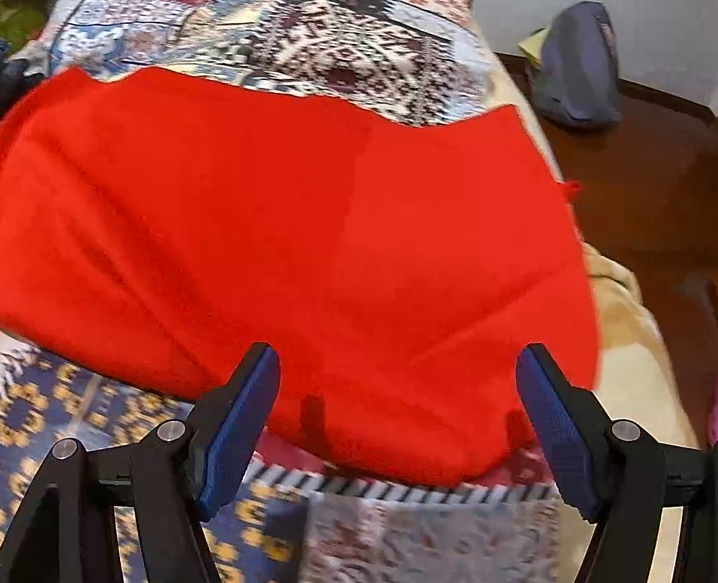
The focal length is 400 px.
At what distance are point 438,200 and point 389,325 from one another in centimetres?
8.1

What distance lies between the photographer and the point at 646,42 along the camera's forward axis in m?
0.997

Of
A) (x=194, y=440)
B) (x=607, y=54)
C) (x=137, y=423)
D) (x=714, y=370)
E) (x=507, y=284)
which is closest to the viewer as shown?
(x=194, y=440)

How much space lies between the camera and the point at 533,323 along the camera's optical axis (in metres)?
0.184

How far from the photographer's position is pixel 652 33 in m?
0.951

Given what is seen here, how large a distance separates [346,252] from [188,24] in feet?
1.559

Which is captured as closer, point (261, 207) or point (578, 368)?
point (578, 368)

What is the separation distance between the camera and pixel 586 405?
8.0cm

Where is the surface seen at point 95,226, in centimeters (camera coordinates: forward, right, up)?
(18.3, -14.6, 3.1)

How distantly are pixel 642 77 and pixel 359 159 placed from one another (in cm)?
164.4

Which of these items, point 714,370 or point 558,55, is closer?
point 714,370

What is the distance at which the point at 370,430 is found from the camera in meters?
0.160

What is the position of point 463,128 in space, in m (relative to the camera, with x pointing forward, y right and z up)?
(0.273, 0.077, 0.122)

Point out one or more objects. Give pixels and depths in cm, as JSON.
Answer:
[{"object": "patchwork bedspread", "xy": [341, 17], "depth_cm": 38.0}]

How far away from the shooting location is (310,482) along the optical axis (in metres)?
0.170

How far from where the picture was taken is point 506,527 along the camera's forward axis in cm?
15.7

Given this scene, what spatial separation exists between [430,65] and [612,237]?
758mm

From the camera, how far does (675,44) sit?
0.950 m
